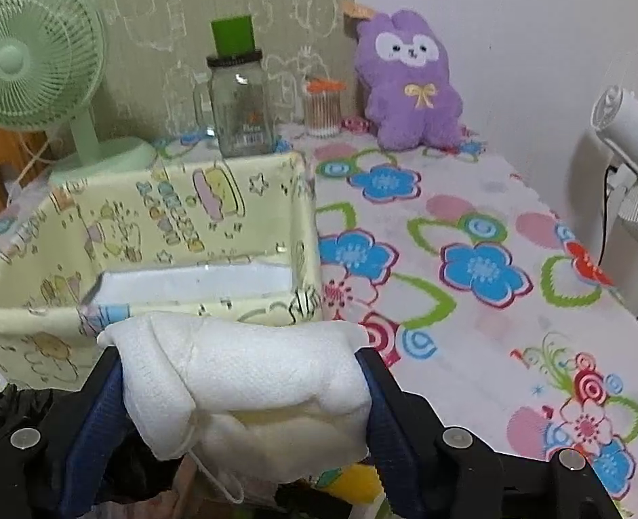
Prompt: How long would a straight line from the table near column 482, row 327 to the white cloth near column 251, row 388 be? (Unit: cm)
Response: I'd say 22.6 centimetres.

Prompt: Which has the larger distance to the camera, point column 378, row 233 or point column 134, row 353?
Response: Point column 378, row 233 is the farther one.

Prompt: Checking: how far is the bin near column 177, row 218 from my camera right now? (Unit: cm)
Response: About 30.3 centimetres from the camera.

Prompt: Please compare the white cloth near column 251, row 388 and point column 468, row 258 and say which is nearer to the camera.
Response: That's the white cloth near column 251, row 388.

Prompt: What's the depth of the table near column 482, row 327 in this frame? (Unit: cm)
Response: 28.2 centimetres, roughly.

